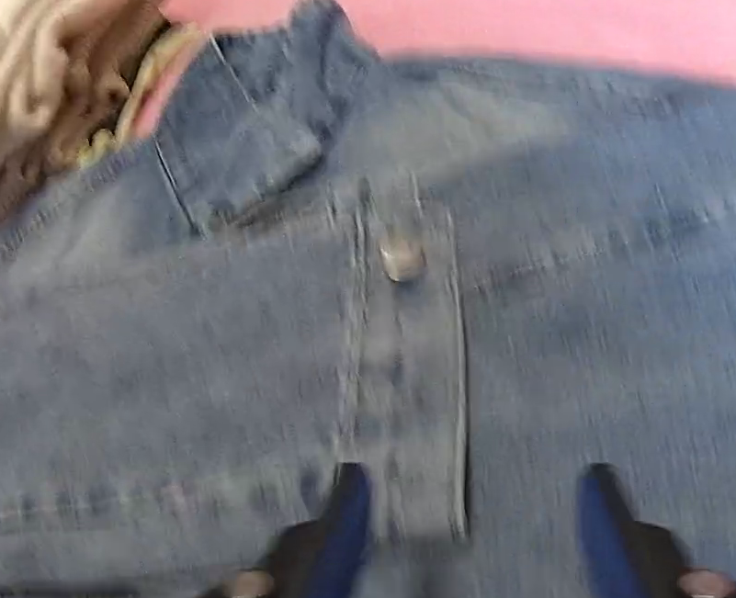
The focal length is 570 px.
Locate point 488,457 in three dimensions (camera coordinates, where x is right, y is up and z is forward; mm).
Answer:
(37, -51, 171)

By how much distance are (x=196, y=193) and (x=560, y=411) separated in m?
0.23

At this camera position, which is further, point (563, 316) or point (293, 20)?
point (293, 20)

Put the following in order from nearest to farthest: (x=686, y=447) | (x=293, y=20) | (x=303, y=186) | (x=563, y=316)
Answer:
(x=686, y=447), (x=563, y=316), (x=303, y=186), (x=293, y=20)

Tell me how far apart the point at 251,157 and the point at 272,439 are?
16.8cm

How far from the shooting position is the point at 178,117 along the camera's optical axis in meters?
0.35

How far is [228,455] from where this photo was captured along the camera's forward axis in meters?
0.21

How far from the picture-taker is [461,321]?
7.99 inches

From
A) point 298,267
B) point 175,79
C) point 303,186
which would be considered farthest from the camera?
point 175,79

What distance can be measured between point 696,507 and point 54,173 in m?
0.44

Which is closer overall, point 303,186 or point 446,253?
point 446,253

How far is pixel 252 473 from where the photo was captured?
0.20 m

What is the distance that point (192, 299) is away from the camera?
0.26m

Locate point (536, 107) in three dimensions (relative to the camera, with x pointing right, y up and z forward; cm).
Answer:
(7.7, 9.3, 25.0)

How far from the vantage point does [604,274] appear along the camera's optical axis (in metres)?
0.19

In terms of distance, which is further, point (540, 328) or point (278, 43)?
point (278, 43)

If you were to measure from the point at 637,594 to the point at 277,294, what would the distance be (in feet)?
0.66

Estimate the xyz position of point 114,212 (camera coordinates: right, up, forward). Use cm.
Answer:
(-16.6, 5.6, 33.7)

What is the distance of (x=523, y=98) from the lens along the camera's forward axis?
0.26m

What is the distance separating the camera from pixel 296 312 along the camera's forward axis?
236 mm

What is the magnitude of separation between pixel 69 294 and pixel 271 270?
14.6 centimetres

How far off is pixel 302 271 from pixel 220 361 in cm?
5.3

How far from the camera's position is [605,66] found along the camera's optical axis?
0.25 m
